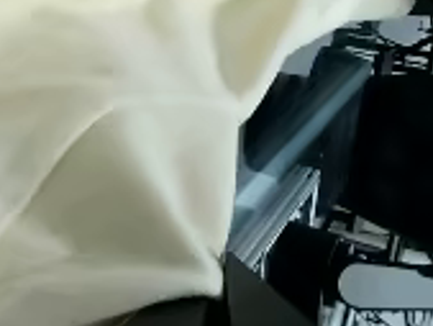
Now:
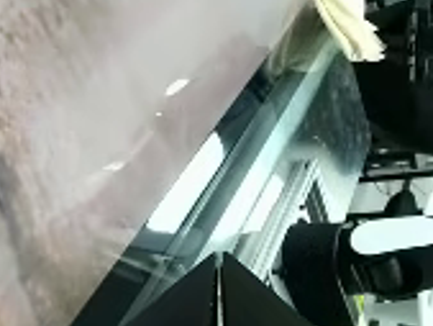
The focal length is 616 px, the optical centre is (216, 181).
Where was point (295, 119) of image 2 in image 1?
[318, 128]
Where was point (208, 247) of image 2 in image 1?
[234, 202]
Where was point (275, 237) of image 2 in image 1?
[275, 223]
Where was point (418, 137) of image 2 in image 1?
[369, 203]
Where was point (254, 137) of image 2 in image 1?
[290, 124]
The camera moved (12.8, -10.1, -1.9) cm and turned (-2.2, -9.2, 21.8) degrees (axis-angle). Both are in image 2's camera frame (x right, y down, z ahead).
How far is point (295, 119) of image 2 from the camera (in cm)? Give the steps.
Match in image 1: (318, 128)
Lens distortion: small
Without the rotation = (318, 128) rotated by (2.2, 9.2, -21.8) degrees = (388, 47)
Shift in x = 388 − 295 = 93 px
Pixels from centre = 388 − 216 = 172 px
Depth = (focal length × move right − pixels from centre × move ahead) ÷ shift = (616 × 12.8 − 172 × (-1.9)) ÷ 93 = (7884.8 − (-326.8)) ÷ 93 = 8211.6 ÷ 93 = 88.3 cm
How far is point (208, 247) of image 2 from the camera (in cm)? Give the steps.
Match in image 1: (234, 202)
Lens distortion: small
Without the rotation = (234, 202) rotated by (2.2, 9.2, -21.8) degrees = (334, 152)
Shift in x = 334 − 208 = 126 px
Pixels from centre = 334 − 216 = 118 px
Depth = (focal length × move right − pixels from centre × move ahead) ÷ shift = (616 × 12.8 − 118 × (-1.9)) ÷ 126 = (7884.8 − (-224.2)) ÷ 126 = 8109 ÷ 126 = 64.4 cm
